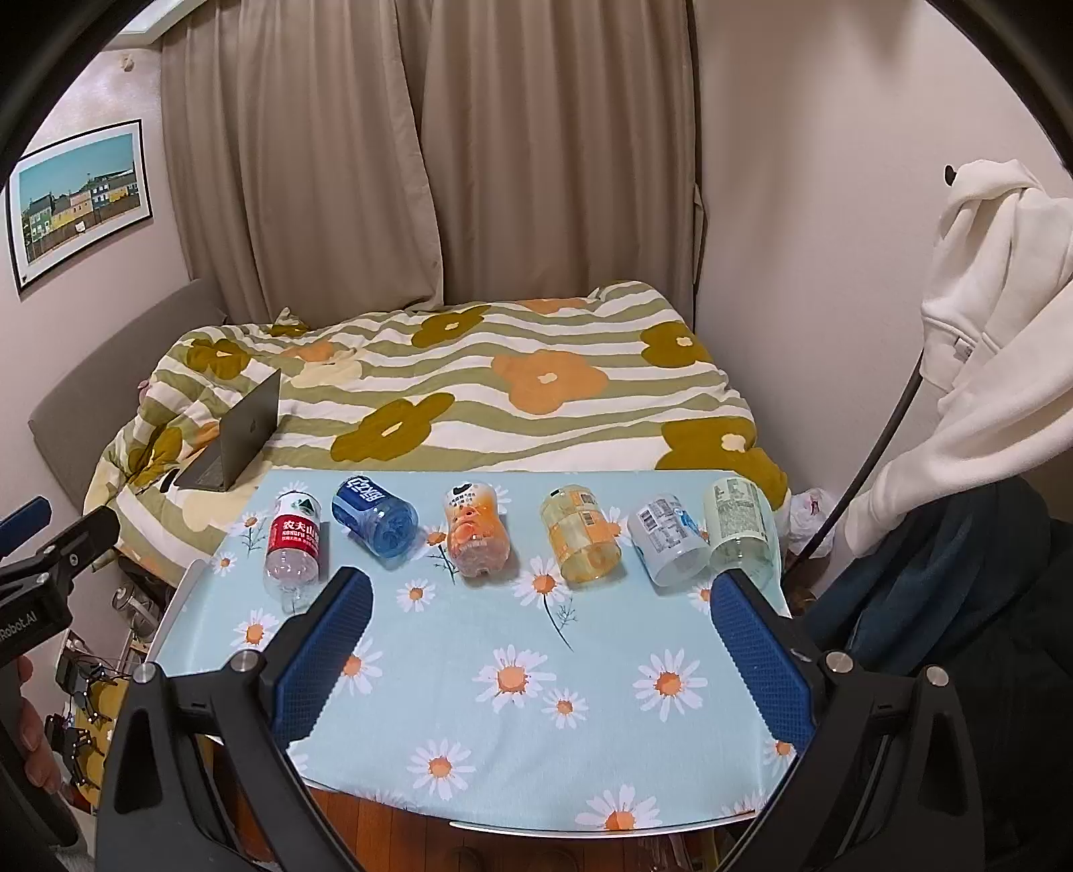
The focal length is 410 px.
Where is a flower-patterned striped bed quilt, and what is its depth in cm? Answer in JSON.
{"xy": [470, 390], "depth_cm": 94.4}
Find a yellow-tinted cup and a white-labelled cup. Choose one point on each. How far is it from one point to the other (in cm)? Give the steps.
Yellow-tinted cup: at (581, 534), depth ≈ 36.8 cm
White-labelled cup: at (671, 538), depth ≈ 35.4 cm
Offset in the image plane ≈ 8.2 cm
Depth offset = 36.8 - 35.4 = 1.4 cm
Distance = √(offset in the image plane² + depth offset²) = √(8.2² + 1.4²) = 8.3 cm
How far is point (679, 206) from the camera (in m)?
1.253
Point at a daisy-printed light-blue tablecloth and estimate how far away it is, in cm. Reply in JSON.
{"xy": [470, 644], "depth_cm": 34.5}
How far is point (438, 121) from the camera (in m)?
1.047
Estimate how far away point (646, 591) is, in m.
0.378
